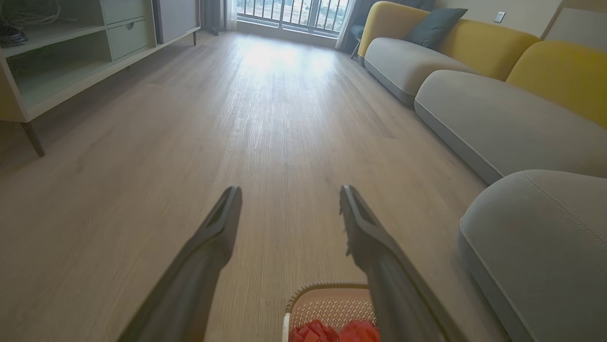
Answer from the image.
Measured from the camera, is the TV cabinet @ (53, 55) farther than the wooden floor @ (279, 64)? Answer: no
Where along the depth axis is the spot at pixel (169, 246), counting from the camera, in meters? Tell me briefly. Answer: 0.64 metres or so.
Find the depth of the spot at pixel (180, 73). [meters] Tell me briefly. Answer: Maybe 1.65 metres.
